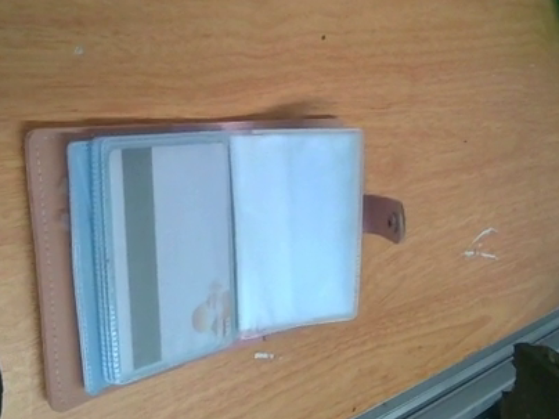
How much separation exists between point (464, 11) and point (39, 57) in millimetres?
271

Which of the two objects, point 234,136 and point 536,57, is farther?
point 536,57

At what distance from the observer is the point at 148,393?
0.23 metres

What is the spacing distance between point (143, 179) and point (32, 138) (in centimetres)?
4.2

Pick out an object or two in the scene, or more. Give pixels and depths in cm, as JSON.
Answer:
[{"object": "card holder", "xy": [47, 270], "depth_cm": 19.0}]

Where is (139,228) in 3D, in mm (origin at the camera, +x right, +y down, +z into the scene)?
(-53, 7, 203)

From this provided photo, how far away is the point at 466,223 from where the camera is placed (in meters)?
0.37

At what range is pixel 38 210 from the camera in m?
0.19

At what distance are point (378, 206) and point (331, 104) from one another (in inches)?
2.27

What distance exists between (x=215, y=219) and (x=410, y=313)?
169 millimetres

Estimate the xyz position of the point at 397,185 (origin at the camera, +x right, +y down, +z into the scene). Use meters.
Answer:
(0.069, -0.014, 0.321)

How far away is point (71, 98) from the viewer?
0.635 ft

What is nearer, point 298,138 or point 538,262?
point 298,138

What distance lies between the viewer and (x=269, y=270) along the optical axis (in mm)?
250

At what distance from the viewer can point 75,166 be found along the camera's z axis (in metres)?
0.19

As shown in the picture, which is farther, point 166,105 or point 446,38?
point 446,38

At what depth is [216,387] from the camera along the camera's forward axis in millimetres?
252

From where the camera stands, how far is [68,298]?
7.74 inches
